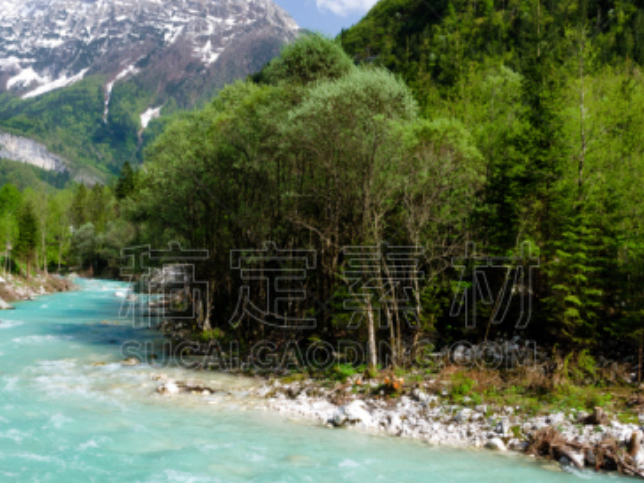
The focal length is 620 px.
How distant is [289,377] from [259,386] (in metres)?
1.27

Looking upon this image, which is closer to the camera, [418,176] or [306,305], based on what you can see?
[418,176]

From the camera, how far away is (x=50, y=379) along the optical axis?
922 inches

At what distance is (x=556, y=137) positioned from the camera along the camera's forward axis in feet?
73.6

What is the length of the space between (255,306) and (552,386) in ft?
54.1

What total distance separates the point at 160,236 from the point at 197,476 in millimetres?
28712

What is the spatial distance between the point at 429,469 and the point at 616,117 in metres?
20.9

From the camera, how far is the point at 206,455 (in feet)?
48.5

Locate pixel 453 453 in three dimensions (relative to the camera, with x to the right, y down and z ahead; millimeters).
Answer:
(3421, 5523, 15515)

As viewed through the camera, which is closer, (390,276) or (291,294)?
(390,276)

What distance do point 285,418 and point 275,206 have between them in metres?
13.2

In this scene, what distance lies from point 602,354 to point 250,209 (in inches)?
678

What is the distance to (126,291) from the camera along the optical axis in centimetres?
7587

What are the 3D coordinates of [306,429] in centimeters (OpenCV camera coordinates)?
(-44, 550, 1760)

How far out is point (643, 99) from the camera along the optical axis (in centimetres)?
2903

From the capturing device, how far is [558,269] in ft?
69.9

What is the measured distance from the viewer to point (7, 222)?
239 ft

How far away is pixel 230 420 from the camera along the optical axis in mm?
18346

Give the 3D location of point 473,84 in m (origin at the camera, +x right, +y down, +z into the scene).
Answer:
(8.53, -8.69, 36.04)

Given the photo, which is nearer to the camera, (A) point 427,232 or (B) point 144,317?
(A) point 427,232

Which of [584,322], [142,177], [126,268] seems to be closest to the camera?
[584,322]

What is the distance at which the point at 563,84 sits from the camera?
27.0 meters

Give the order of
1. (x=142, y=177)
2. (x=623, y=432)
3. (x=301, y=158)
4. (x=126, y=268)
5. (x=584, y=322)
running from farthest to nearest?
(x=126, y=268) > (x=142, y=177) > (x=301, y=158) > (x=584, y=322) > (x=623, y=432)
